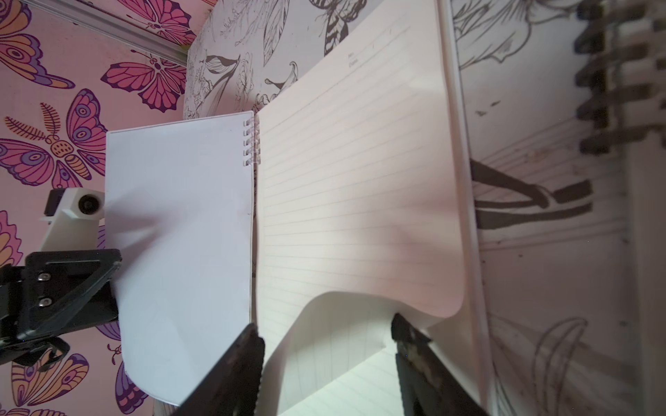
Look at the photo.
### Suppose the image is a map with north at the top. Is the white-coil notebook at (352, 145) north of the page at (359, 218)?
yes

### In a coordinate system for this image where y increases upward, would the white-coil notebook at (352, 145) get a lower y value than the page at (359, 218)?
no

